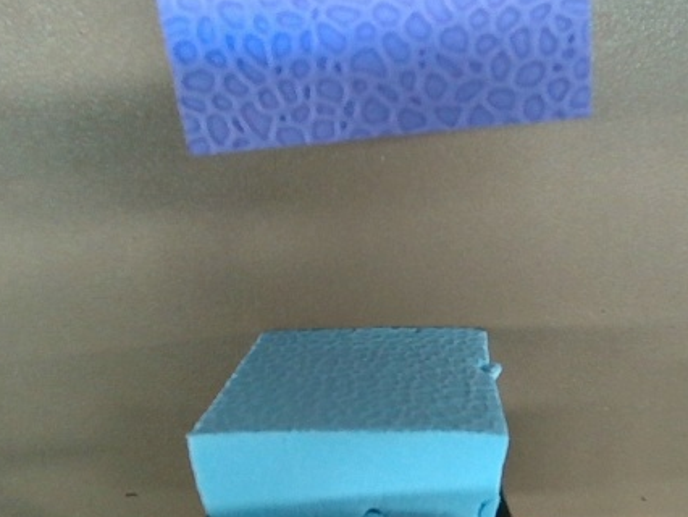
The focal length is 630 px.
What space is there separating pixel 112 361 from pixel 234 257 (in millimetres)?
47

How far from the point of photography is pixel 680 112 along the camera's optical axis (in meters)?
0.133

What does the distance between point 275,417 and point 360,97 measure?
68mm

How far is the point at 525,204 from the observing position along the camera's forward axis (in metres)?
0.144

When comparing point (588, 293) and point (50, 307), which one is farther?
point (50, 307)

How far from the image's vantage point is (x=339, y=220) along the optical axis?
152 mm

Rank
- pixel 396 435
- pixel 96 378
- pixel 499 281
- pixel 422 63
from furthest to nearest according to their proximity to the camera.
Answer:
pixel 96 378, pixel 499 281, pixel 422 63, pixel 396 435

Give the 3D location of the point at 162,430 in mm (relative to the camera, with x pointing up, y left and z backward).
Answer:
(-48, 50, -177)

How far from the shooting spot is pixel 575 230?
5.67 inches

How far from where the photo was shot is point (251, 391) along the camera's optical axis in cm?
12.9

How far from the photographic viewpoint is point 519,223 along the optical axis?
0.478 feet

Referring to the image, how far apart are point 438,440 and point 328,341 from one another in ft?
0.170

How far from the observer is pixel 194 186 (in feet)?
0.507

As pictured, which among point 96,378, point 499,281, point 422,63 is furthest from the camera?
point 96,378

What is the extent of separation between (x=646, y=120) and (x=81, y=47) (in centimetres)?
12.8

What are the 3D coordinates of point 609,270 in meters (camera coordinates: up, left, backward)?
(-0.003, -0.064, -0.146)

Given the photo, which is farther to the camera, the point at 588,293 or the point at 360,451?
the point at 588,293

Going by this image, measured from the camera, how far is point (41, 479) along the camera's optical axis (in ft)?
0.617

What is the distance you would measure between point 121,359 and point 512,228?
10.8 centimetres

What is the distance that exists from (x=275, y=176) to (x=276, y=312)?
0.035 metres

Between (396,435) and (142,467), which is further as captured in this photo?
(142,467)

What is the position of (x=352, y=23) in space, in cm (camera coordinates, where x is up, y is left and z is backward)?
(4.8, -0.2, -12.9)

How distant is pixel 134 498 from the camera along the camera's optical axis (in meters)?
0.186
